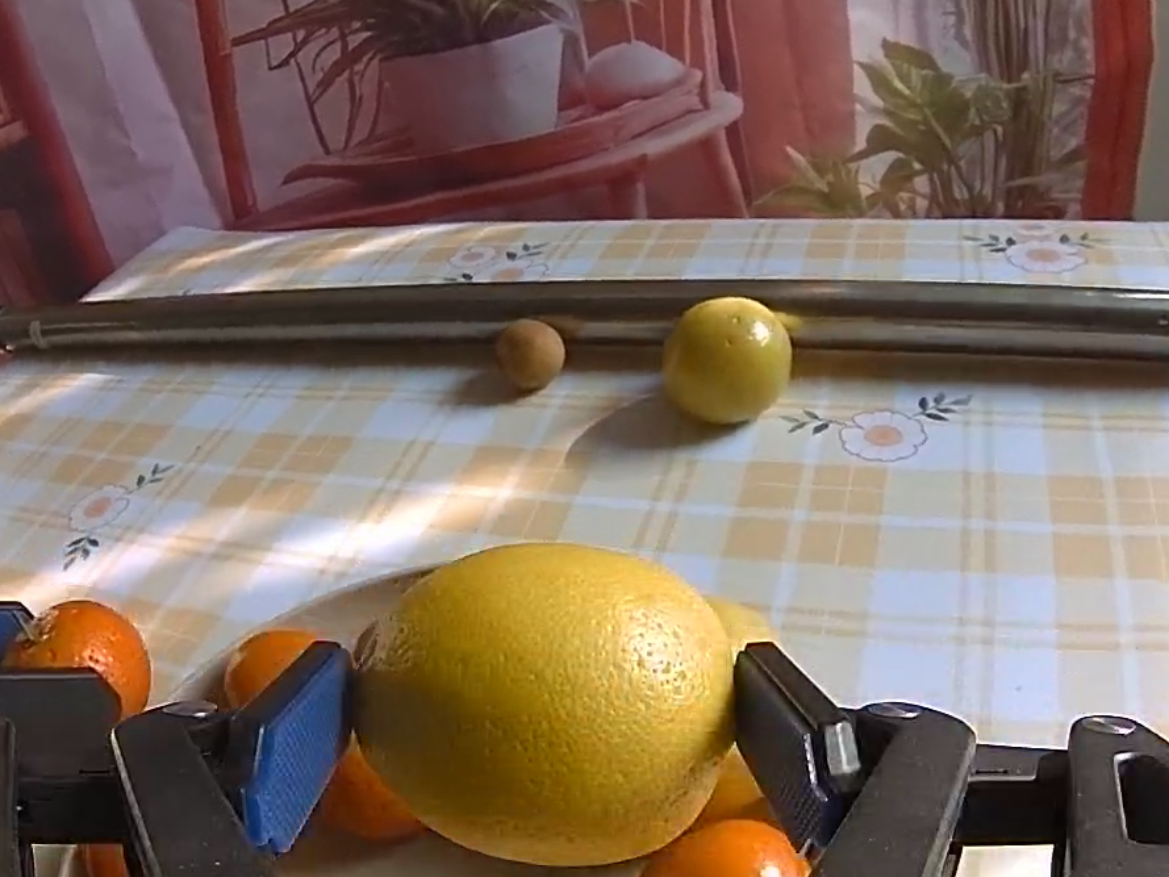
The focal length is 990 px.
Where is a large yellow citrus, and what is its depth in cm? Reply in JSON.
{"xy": [551, 705], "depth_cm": 12.3}
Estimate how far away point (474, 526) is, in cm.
34.1
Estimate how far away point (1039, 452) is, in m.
0.309
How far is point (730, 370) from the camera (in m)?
0.342
